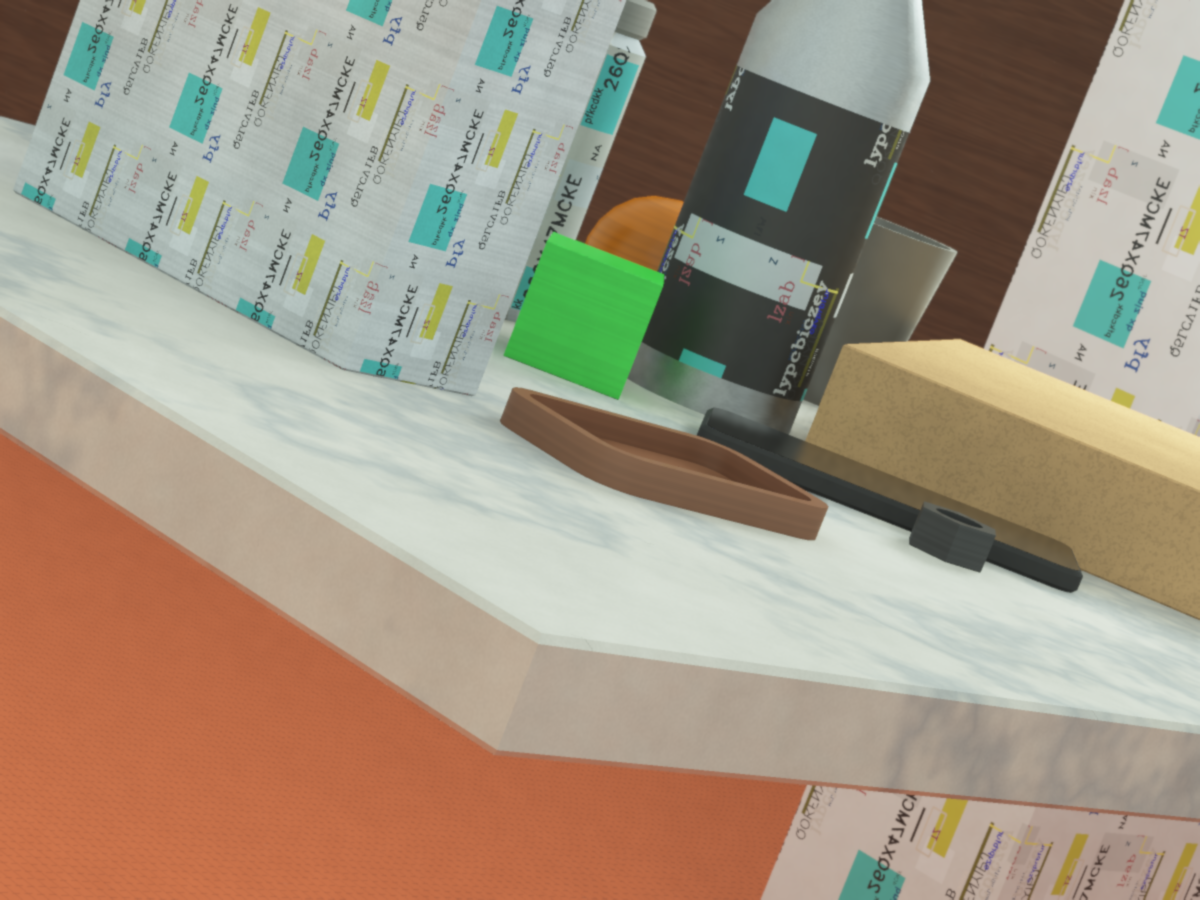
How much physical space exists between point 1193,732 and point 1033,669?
52 mm

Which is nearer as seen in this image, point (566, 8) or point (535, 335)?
point (566, 8)

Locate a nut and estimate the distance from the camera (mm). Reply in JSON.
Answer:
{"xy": [952, 537], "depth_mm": 1055}

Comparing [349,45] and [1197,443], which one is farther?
[1197,443]

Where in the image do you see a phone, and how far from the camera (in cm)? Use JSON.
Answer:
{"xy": [887, 495], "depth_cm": 109.9}

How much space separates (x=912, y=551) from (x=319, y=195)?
9.05 inches

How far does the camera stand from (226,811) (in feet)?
9.113

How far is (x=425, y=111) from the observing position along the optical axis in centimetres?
96.1

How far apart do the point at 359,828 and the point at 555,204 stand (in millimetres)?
1714

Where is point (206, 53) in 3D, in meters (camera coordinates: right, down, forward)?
(-0.126, -0.127, 1.024)

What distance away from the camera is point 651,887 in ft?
10.000

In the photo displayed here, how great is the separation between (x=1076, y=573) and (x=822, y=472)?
0.093 meters

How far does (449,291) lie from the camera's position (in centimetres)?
99.1

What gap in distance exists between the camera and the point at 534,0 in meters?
0.969

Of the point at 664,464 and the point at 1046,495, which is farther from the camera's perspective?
the point at 1046,495

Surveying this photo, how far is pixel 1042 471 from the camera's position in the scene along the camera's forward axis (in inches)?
45.96

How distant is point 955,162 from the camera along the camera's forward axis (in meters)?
4.047

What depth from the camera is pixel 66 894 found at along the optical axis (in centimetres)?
242.7

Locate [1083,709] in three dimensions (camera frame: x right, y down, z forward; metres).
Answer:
(0.133, 0.072, 0.883)
